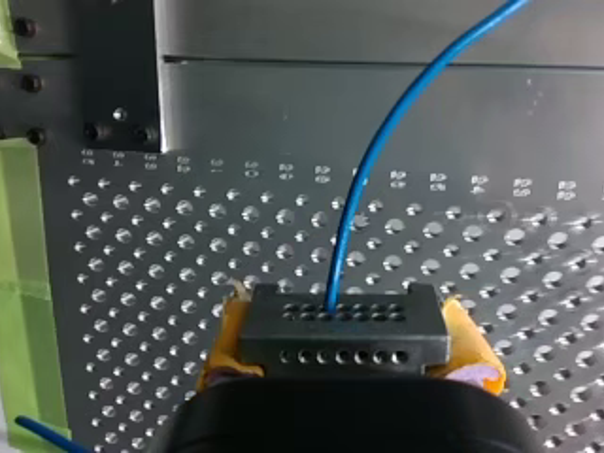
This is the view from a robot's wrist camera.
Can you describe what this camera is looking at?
The camera looks at a grey metal panel covered in rows of small holes, with tiny printed markings above them. A dark block with holes in it sits in front, between two orange-yellow pieces, and a blue cable rises from it. Green tape runs down the left side, where the end of another blue piece shows near the bottom.
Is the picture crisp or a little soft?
It is a little soft, with fine details such as the small printed markings blurred.
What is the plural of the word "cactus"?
The plural of "cactus" is "cacti", though "cactuses" is also accepted.
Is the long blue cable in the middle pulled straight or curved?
Curved
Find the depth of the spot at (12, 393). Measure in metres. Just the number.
0.398
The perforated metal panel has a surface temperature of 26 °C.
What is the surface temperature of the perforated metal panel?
26 °C
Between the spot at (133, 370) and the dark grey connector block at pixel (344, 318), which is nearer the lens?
dark grey connector block at pixel (344, 318)
